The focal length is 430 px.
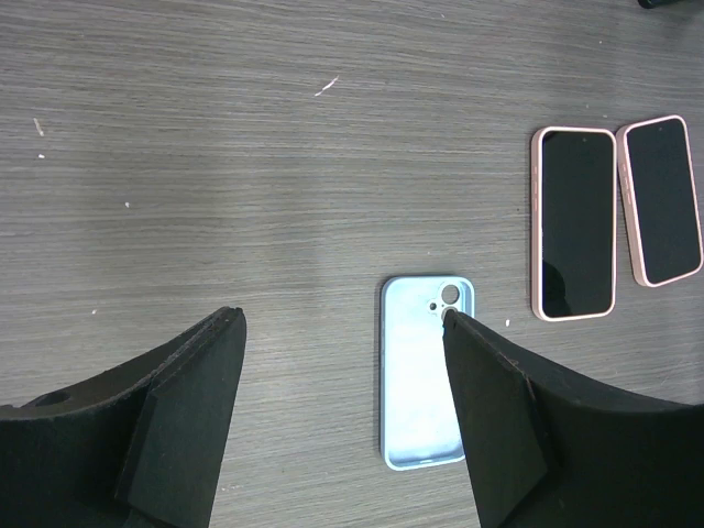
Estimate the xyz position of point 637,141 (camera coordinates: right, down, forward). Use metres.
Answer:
(0.253, -0.111, 0.380)

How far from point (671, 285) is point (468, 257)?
0.749 feet

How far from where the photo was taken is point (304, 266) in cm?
31.6

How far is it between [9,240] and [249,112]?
0.170 meters

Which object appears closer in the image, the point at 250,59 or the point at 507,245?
the point at 250,59

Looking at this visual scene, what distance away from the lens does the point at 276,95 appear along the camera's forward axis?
0.993 feet

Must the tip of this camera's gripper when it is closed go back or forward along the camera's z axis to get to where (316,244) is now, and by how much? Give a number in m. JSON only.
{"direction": "forward", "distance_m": 0.168}

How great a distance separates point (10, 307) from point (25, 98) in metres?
0.129

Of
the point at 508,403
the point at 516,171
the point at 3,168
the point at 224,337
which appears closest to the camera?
the point at 508,403

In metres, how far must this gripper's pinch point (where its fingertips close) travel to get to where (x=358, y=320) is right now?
0.182

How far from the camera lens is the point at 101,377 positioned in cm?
8.6

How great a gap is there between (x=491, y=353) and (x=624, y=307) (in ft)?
1.234

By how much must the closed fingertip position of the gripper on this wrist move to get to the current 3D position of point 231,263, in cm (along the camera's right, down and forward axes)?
(-8.1, -2.0, 15.2)

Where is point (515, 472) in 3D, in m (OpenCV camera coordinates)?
(0.032, 0.041, 0.086)

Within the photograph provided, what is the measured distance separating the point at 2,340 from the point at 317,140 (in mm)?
241

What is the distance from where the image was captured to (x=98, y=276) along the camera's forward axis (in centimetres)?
27.8

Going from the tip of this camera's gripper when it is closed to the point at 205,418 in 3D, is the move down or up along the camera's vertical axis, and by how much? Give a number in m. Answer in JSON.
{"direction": "down", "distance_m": 0.020}

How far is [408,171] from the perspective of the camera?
1.095 ft

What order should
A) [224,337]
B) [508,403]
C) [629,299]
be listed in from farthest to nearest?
[629,299] → [224,337] → [508,403]

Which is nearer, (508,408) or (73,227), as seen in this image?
(508,408)

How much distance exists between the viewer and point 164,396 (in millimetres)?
83

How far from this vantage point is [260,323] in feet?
1.015

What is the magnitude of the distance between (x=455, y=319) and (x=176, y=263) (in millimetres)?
220

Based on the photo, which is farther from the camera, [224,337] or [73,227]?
[73,227]

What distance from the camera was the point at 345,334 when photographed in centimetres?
32.8

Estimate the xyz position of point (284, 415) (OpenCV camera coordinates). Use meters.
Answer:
(-0.051, 0.110, 0.318)

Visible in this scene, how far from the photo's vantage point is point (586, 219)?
1.217 feet
